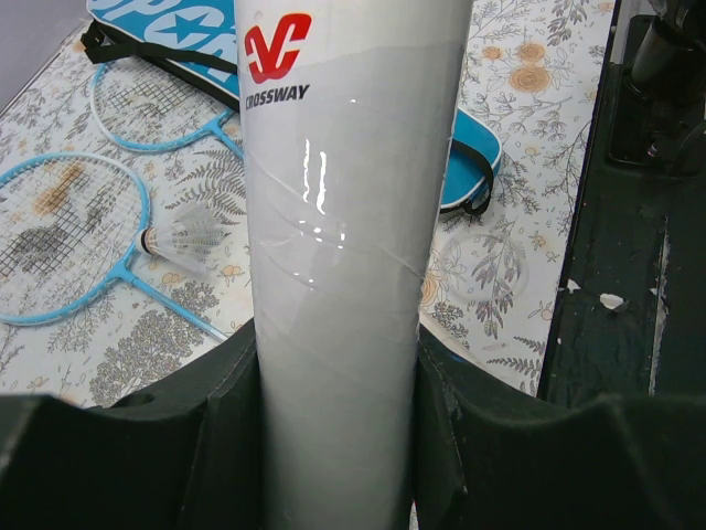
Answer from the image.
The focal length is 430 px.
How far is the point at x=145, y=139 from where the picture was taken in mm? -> 495 millimetres
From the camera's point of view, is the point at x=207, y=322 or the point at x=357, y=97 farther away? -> the point at x=207, y=322
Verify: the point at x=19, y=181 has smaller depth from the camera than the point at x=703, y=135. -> no
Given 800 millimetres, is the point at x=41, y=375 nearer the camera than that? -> yes
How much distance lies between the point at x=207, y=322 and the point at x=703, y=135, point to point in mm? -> 452 millimetres
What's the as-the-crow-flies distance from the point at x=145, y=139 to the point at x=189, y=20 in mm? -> 195 millimetres
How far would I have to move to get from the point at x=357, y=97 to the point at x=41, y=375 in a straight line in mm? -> 417 millimetres
